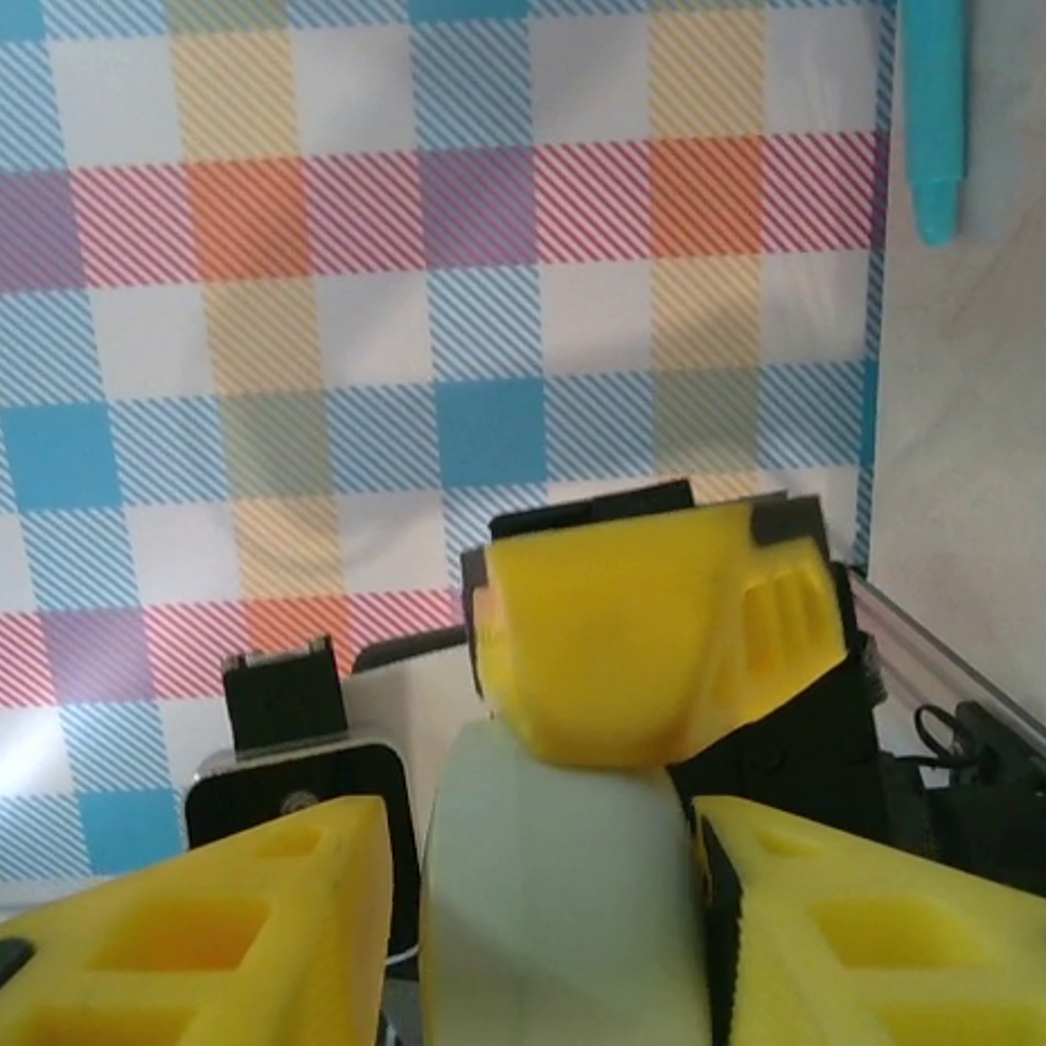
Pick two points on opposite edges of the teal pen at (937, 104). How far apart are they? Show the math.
Physical span ≈ 3.2 cm
Edges: (905, 104), (963, 104)
Span in the image = 963 - 905 = 58 px
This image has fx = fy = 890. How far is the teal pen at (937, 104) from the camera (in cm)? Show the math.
Depth = focal length * physical span / span in the image = 890 * 3.2 / 58 = 49.1 cm
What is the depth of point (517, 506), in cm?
73.4
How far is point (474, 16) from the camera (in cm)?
64.2
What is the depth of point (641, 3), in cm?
64.4
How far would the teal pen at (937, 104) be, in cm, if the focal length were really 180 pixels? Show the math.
Depth = focal length * physical span / span in the image = 180 * 3.2 / 58 = 9.9 cm
